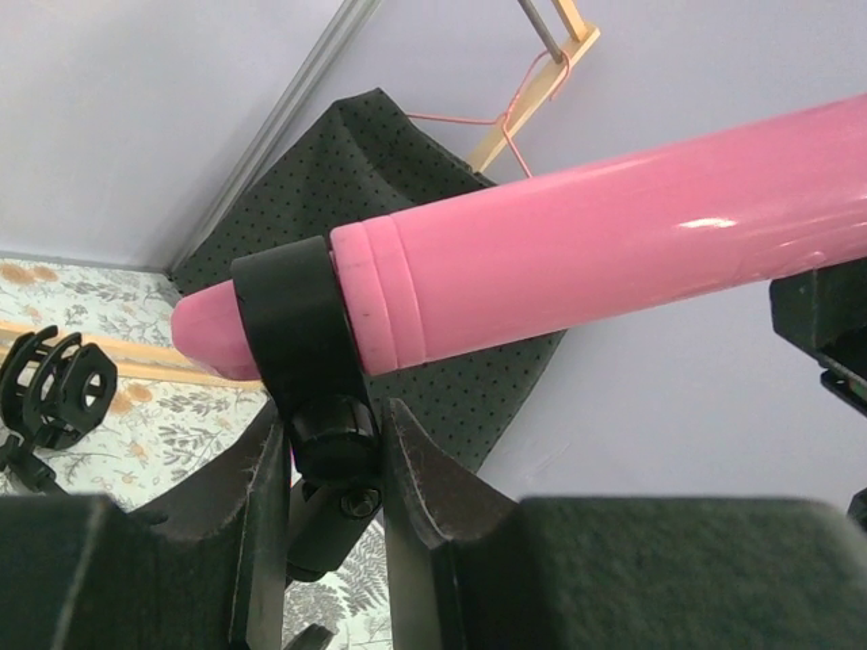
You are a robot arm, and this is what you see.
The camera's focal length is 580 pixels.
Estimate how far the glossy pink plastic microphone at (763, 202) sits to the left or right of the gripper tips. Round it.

right by 8 cm

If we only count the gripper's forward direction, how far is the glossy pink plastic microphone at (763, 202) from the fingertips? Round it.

1 cm

